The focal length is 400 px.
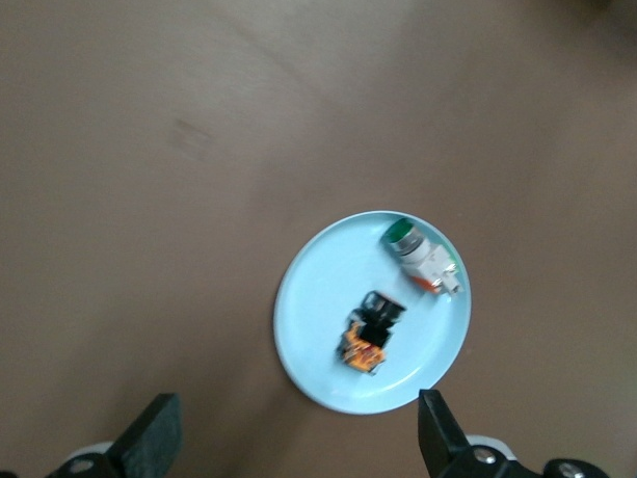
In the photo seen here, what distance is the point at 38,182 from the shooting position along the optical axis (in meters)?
0.29

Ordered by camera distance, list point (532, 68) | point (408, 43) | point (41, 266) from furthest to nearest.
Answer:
1. point (532, 68)
2. point (408, 43)
3. point (41, 266)

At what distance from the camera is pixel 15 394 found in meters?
0.30

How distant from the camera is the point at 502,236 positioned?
1.307 feet

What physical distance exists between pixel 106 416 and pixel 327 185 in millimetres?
260

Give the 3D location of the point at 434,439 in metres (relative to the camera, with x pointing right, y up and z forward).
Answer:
(0.036, -0.062, 0.122)

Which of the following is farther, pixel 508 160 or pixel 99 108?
pixel 508 160

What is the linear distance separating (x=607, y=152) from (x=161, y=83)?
44.2 cm

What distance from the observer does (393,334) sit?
37.7 centimetres

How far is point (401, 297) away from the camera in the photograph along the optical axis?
0.38m

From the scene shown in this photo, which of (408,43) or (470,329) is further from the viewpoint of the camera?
(470,329)

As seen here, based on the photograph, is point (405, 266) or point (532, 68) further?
point (532, 68)

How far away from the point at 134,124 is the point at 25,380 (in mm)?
211

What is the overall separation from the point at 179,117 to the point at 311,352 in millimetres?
224

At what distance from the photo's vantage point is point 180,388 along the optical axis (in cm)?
33.4

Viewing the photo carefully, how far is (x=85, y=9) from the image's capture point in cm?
29.3

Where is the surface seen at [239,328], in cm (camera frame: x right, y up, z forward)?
(-6.7, -7.6, 34.2)

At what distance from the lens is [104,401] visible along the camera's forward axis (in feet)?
1.05

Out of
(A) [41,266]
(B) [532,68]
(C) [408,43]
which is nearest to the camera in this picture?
(A) [41,266]

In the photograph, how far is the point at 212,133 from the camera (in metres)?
0.32

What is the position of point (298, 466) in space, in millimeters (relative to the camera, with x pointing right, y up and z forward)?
(-18, -210, 366)

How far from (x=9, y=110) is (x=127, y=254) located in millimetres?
125

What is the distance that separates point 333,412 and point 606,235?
350 millimetres
